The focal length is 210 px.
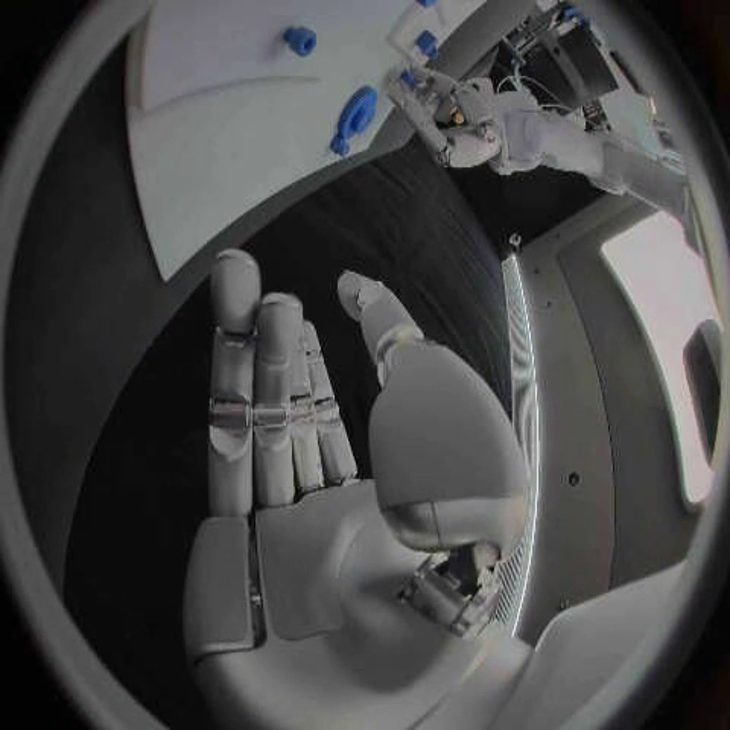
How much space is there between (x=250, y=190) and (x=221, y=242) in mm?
69

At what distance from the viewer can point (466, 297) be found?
1.50 meters

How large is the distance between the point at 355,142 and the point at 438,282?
3.785 ft

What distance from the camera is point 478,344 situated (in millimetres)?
1465

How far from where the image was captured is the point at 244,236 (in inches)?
8.64

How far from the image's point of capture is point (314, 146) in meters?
0.18

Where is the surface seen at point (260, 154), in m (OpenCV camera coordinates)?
(-0.083, -0.143, 0.128)

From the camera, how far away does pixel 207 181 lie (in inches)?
3.99

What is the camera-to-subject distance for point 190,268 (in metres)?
0.17

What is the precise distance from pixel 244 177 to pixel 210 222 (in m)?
0.04

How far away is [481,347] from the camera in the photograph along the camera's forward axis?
1.50 metres

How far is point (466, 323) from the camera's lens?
1.40 metres

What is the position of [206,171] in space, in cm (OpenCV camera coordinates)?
(-10.4, -10.6, 9.3)

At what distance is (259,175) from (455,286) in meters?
1.55

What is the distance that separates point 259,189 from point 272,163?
1.02 inches

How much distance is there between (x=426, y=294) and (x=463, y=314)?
45.1cm

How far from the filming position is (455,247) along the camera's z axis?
5.291ft

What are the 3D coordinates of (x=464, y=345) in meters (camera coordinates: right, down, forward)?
(0.730, -0.105, 1.318)
